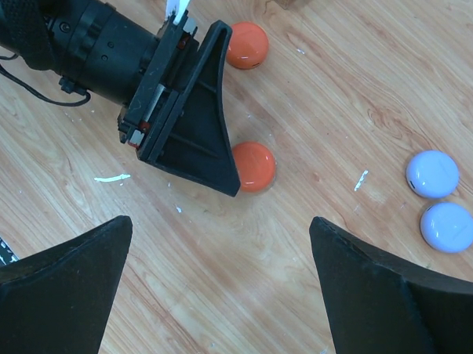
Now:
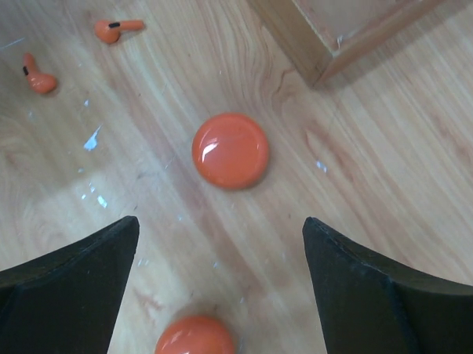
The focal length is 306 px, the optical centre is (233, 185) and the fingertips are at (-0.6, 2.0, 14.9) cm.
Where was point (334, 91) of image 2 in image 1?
[298, 9]
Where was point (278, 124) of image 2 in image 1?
[269, 31]
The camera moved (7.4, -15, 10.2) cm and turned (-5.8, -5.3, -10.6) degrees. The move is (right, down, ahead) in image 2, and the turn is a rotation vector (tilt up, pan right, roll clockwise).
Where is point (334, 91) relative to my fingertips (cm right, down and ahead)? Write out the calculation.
Same point in image 1: (298, 9)
Lens distortion: small
With the camera's turn undone = (298, 9) rotated by (5.8, 5.3, 10.6) degrees = (371, -21)
Parallax in y = -21 − 91 = -112 px
Pixels from centre = -21 − 185 = -206 px
Depth = (focal length × move down − pixels from centre × move ahead) / parallax = (306 × (-15) − (-206) × 10.2) / (-112) = (-4590 − (-2101.2)) / (-112) = -2488.8 / (-112) = 22.2 cm
Right of the camera = (x − centre x) × depth / focal length = (334 − 233) × 22.2 / 306 = 7.3 cm
Down from the camera = (y − centre y) × depth / focal length = (91 − 185) × 22.2 / 306 = -6.8 cm
Offset = (right, down, depth) − fingertips = (7.3, -6.8, 22.2) − (-0.6, 2.0, 14.9) = (7.9, -8.8, 7.3) cm
Between the fingers? no
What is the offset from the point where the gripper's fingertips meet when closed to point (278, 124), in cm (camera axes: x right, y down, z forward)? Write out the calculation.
Same point in image 1: (269, 31)
Lens distortion: small
With the camera's turn undone = (269, 31) rotated by (5.8, 5.3, 10.6) degrees = (334, -1)
Parallax in y = -1 − 124 = -125 px
Pixels from centre = -1 − 185 = -186 px
Depth = (focal length × move down − pixels from centre × move ahead) / parallax = (306 × (-15) − (-186) × 10.2) / (-125) = (-4590 − (-1897.2)) / (-125) = -2692.8 / (-125) = 21.5 cm
Right of the camera = (x − centre x) × depth / focal length = (278 − 233) × 21.5 / 306 = 3.2 cm
Down from the camera = (y − centre y) × depth / focal length = (124 − 185) × 21.5 / 306 = -4.3 cm
Offset = (right, down, depth) − fingertips = (3.2, -4.3, 21.5) − (-0.6, 2.0, 14.9) = (3.8, -6.3, 6.6) cm
Between the fingers? no
